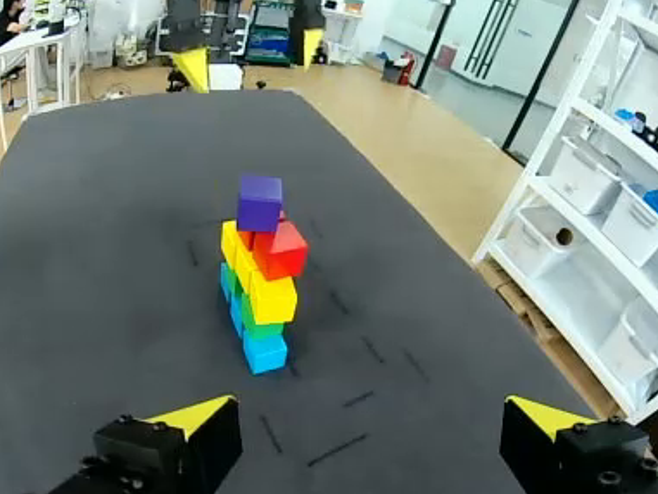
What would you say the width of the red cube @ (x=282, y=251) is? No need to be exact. A grasp on the red cube @ (x=282, y=251) requires a jaw opening of about 4 cm.
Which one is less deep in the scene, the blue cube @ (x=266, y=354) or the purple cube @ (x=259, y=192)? Between the blue cube @ (x=266, y=354) and the purple cube @ (x=259, y=192), the lens is nearest to the purple cube.
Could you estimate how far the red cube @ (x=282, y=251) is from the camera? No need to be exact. Relative to the camera, the red cube @ (x=282, y=251) sits at a depth of 25 cm.
